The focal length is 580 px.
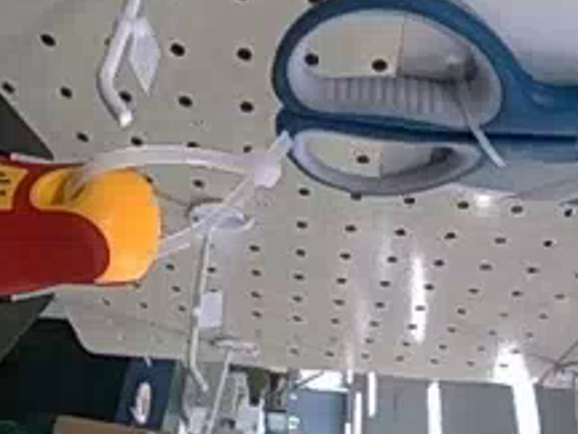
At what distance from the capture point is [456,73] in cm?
15.2

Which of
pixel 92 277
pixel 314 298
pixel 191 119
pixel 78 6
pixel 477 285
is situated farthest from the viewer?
pixel 314 298

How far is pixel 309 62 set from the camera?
25.0 centimetres

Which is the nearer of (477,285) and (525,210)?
(525,210)

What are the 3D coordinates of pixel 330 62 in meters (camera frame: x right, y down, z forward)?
(0.018, -0.066, 0.249)

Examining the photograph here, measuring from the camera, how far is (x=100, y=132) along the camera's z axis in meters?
0.295

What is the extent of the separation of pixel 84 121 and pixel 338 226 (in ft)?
0.487

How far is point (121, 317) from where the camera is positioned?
45.5 centimetres

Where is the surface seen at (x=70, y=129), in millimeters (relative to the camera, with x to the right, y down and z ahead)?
(-111, -44, 296)

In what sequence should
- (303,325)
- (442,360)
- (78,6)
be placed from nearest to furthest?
1. (78,6)
2. (303,325)
3. (442,360)

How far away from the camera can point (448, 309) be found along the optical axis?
1.322 feet

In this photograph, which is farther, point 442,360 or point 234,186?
point 442,360

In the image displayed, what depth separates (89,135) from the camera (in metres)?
0.298

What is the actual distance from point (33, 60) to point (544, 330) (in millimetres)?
371

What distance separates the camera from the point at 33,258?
110 millimetres

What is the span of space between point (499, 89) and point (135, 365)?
1598 millimetres

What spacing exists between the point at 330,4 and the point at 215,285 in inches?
11.51

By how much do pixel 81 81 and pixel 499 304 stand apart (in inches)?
11.61

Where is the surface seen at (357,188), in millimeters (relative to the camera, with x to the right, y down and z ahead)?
(22, -9, 186)

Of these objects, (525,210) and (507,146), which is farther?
(525,210)

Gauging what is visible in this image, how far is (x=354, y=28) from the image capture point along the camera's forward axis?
23.5cm

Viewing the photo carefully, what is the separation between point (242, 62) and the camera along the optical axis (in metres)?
0.254

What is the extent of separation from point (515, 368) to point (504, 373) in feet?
0.048
